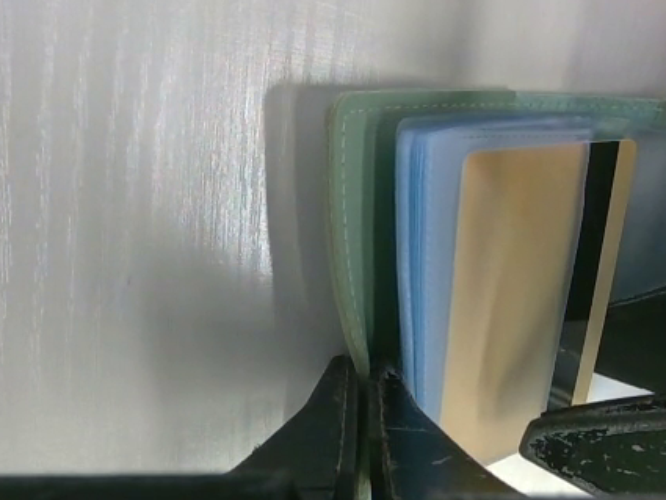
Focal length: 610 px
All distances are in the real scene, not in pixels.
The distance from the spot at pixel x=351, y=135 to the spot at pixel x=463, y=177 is 24 millimetres.
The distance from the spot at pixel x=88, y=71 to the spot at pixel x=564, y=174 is 100 millimetres.
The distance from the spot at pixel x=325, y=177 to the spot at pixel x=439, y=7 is 44 millimetres.
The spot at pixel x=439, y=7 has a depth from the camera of 134 millimetres.
